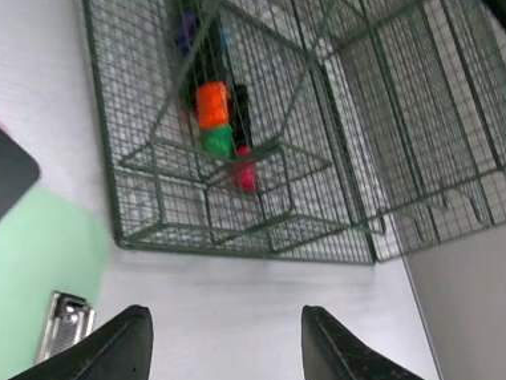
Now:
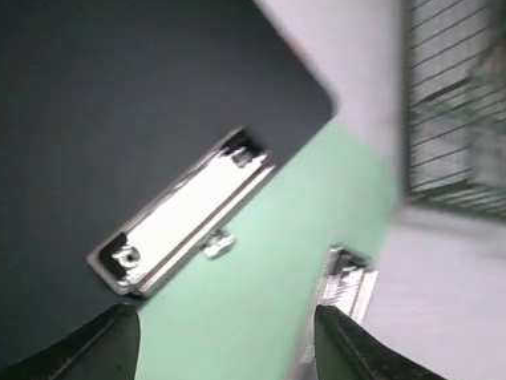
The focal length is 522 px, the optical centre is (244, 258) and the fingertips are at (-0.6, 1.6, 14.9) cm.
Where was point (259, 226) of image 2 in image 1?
out of view
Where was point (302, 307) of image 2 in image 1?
[31, 349]
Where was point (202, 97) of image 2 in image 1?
out of view
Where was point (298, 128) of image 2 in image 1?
[3, 192]
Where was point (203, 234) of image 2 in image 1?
out of view
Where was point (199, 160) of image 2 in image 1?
out of view
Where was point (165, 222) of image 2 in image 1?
out of view
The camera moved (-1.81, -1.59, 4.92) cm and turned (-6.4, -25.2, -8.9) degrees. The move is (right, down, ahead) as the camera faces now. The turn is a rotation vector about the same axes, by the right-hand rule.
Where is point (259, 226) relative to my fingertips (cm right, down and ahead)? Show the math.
In image 1: out of view, so can't triangulate
Depth ~ 26.0 cm
Right of the camera = (x - centre x) * depth / focal length = (259 - 244) * 26.0 / 522 = 0.7 cm
Down from the camera = (y - centre y) * depth / focal length = (226 - 258) * 26.0 / 522 = -1.6 cm
From the fingertips = (right, down, depth) - fingertips = (0.7, -1.6, 26.0) - (-0.6, 1.6, 14.9) = (1.3, -3.2, 11.1) cm
Would closing now pinch that exact spot? no
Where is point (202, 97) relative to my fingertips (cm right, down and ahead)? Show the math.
In image 1: out of view, so can't triangulate
Depth ~ 25.3 cm
Right of the camera = (x - centre x) * depth / focal length = (202 - 244) * 25.3 / 522 = -2.0 cm
Down from the camera = (y - centre y) * depth / focal length = (97 - 258) * 25.3 / 522 = -7.8 cm
From the fingertips = (right, down, depth) - fingertips = (-2.0, -7.8, 25.3) - (-0.6, 1.6, 14.9) = (-1.4, -9.4, 10.4) cm
Would closing now pinch that exact spot? no
